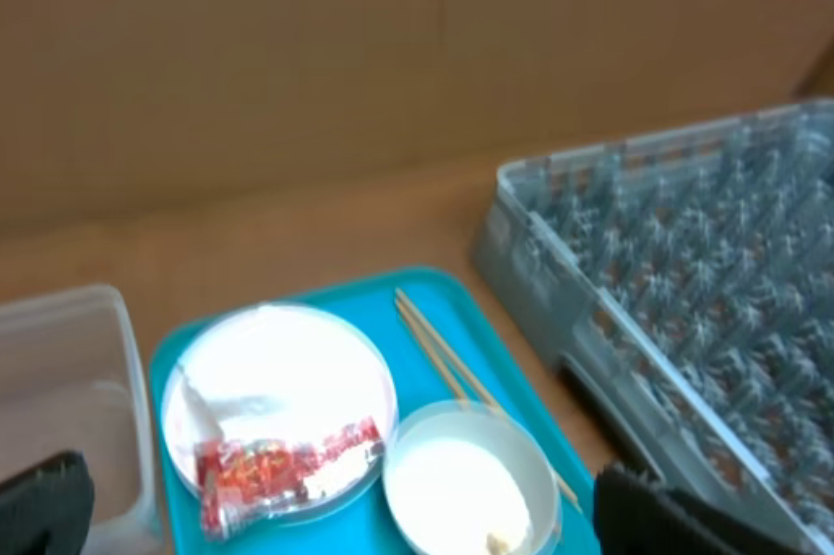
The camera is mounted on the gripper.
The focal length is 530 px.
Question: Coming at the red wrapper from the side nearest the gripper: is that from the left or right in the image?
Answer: Right.

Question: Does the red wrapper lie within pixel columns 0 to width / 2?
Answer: Yes.

